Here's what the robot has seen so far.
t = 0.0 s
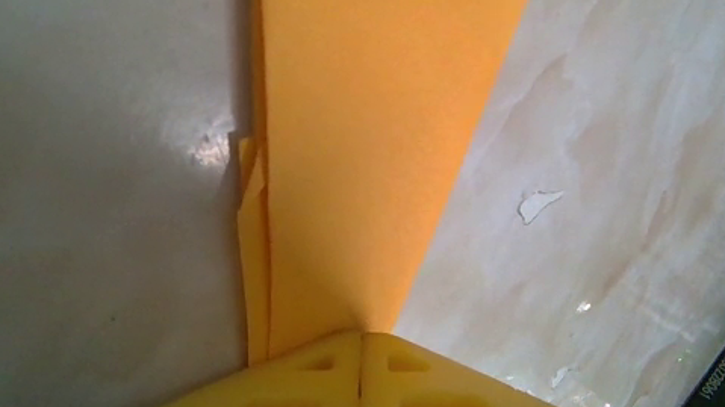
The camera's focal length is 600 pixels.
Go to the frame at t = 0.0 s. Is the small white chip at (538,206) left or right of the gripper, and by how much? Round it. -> My estimate is 4 centimeters right.
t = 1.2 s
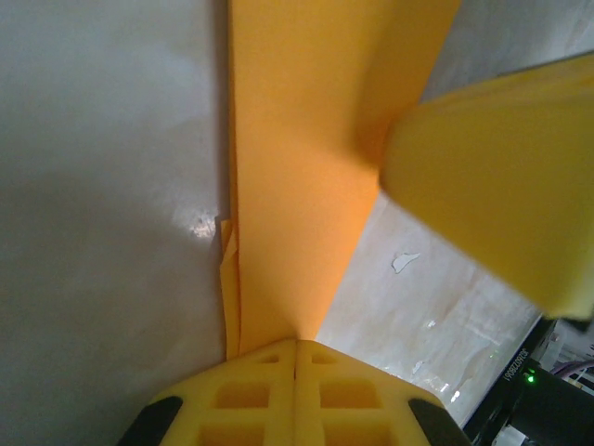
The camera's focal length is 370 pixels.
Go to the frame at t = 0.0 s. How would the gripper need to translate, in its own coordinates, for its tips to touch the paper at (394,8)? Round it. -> Estimate: 0 centimeters right, 6 centimeters up and 0 centimeters forward.
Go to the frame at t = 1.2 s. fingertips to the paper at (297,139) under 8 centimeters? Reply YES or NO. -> YES
